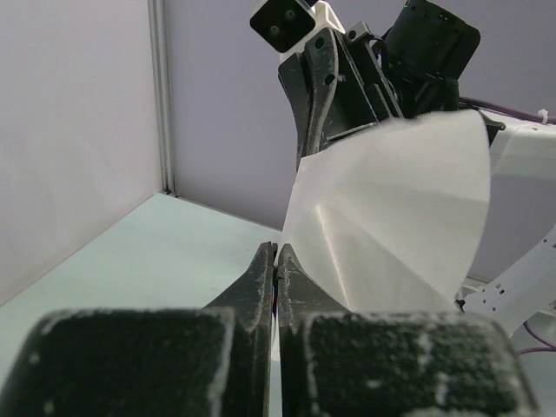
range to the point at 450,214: 14.3 centimetres
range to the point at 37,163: 59.9 centimetres
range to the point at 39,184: 61.3 centimetres
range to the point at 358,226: 15.2 centimetres
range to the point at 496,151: 33.2 centimetres
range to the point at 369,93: 24.7 centimetres
